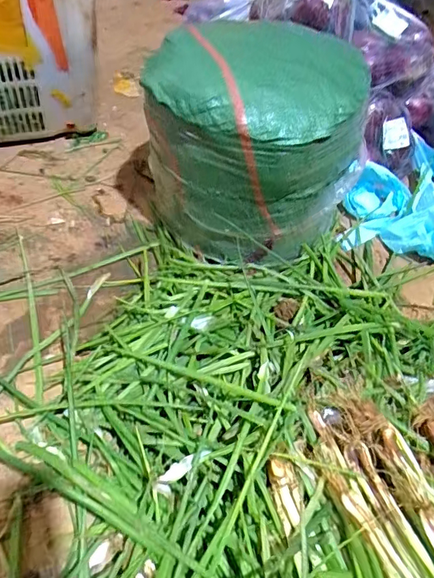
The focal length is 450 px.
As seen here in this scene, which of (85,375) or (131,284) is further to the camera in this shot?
(131,284)

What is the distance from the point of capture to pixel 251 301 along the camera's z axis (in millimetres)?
590

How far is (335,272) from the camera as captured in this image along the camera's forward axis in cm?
69.9

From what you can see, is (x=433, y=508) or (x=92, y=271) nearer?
(x=433, y=508)

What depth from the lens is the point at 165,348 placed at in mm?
531

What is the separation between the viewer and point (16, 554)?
1.405ft

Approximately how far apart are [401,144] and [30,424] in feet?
2.433

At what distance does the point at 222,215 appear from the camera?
61.2cm

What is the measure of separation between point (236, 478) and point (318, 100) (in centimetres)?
42.8

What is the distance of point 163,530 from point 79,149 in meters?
0.662

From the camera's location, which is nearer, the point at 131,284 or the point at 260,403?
the point at 260,403

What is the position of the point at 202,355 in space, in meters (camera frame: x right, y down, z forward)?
(-0.017, 0.078, 0.536)

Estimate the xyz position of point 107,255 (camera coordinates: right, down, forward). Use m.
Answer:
(-0.163, -0.050, 0.673)

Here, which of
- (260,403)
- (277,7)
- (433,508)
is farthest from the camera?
(277,7)

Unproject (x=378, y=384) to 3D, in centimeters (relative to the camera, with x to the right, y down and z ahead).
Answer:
(18.7, 11.0, 52.1)

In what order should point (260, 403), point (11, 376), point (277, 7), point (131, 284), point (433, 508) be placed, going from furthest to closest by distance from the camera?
point (277, 7) > point (131, 284) > point (11, 376) > point (260, 403) > point (433, 508)

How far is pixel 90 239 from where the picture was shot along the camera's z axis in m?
0.687

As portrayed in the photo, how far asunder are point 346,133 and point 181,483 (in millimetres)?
448

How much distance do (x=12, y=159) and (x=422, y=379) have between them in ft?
2.394

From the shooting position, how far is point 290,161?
0.526 metres

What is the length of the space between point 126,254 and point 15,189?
24.1cm

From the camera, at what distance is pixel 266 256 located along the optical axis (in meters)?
0.644

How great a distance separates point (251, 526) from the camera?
0.433 metres
